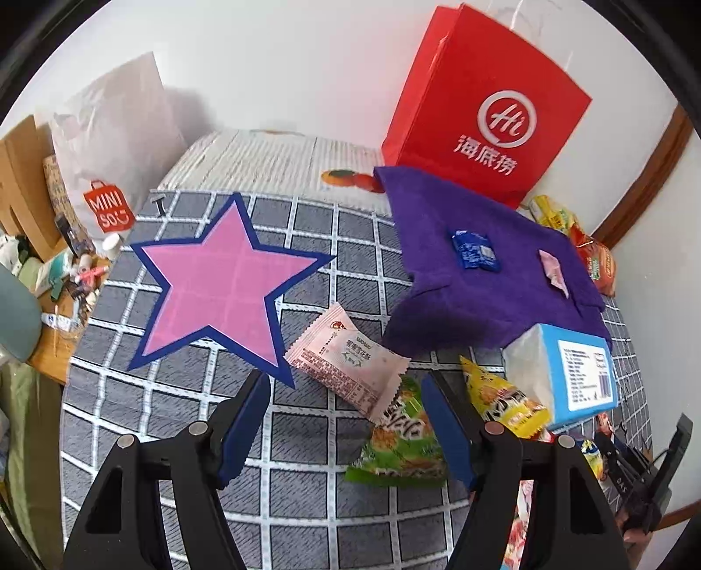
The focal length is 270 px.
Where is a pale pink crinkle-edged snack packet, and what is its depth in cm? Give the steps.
Location: (348, 361)
Edge pixels: (331, 389), (368, 338)
Span in the image = sqrt((368 - 331)**2 + (389 - 338)**2) = 63 px
Actual span ~ 4.3 cm
Distance = focal length * actual span / span in the image = 270 * 4.3 / 63 = 18.4 cm
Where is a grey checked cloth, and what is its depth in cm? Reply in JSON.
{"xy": [306, 487], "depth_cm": 14.0}
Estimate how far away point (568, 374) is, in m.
0.164
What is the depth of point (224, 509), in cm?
11.6
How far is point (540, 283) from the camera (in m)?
0.303
